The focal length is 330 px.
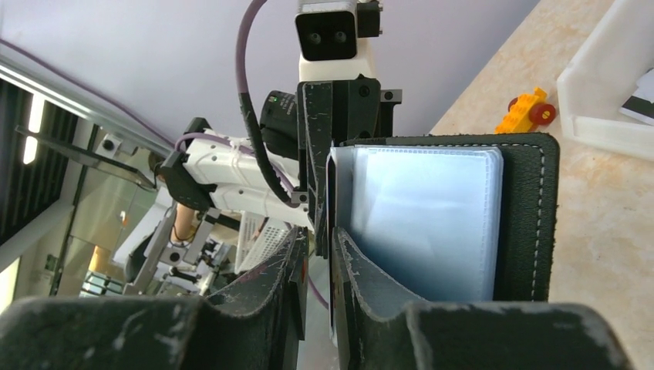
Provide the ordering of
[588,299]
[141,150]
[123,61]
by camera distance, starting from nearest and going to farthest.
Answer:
[588,299]
[123,61]
[141,150]

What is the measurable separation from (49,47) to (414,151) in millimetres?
869

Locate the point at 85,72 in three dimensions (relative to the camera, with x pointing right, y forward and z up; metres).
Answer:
(-0.516, 0.704, 0.246)

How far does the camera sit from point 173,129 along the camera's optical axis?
77.2cm

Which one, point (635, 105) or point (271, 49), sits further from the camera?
point (271, 49)

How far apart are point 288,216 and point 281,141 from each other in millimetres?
176

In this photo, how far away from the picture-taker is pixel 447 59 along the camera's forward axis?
0.67m

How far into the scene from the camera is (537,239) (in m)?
0.09

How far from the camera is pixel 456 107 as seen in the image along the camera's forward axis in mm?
639

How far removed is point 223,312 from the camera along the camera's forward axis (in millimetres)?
39

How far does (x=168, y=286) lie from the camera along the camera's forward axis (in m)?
3.19

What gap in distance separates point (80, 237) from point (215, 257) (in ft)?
7.25

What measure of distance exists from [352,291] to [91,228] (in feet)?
16.49

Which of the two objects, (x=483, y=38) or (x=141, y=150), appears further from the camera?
(x=141, y=150)

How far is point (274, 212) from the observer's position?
0.49 meters

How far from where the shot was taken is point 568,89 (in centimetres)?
32.5

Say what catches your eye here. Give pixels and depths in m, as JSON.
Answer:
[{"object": "pale pockets", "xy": [424, 223], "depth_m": 0.112}, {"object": "yellow toy", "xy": [527, 110], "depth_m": 0.421}]

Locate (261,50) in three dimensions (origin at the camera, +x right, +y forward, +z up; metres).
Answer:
(-0.132, 0.668, 0.275)
